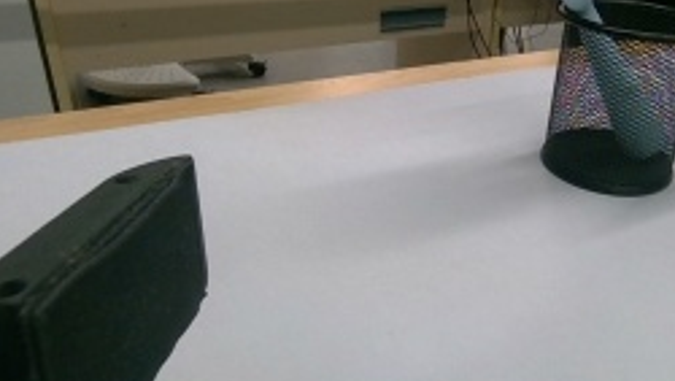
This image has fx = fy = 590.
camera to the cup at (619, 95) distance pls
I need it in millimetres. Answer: 302
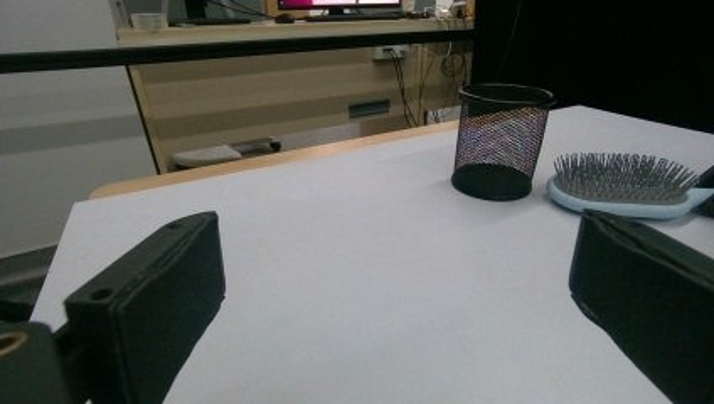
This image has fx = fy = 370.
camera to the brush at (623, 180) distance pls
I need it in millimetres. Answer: 352
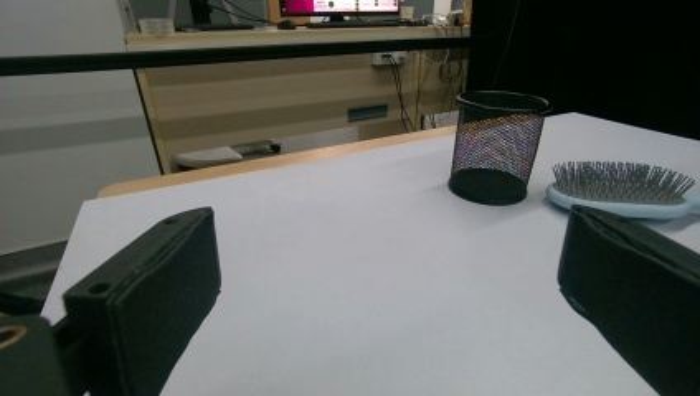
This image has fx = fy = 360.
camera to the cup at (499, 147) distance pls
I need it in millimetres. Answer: 338
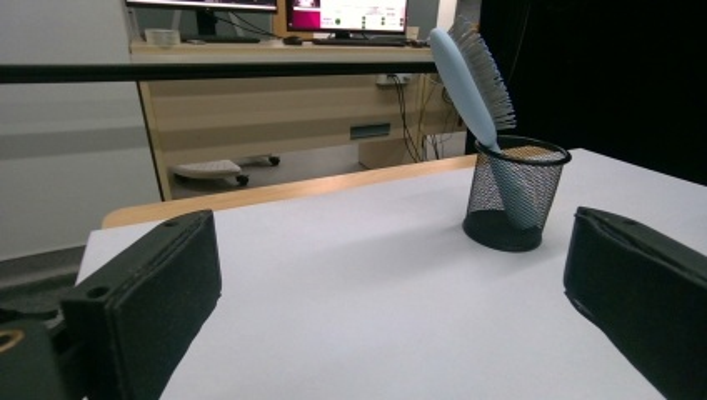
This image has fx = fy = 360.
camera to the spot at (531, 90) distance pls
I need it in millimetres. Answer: 1502
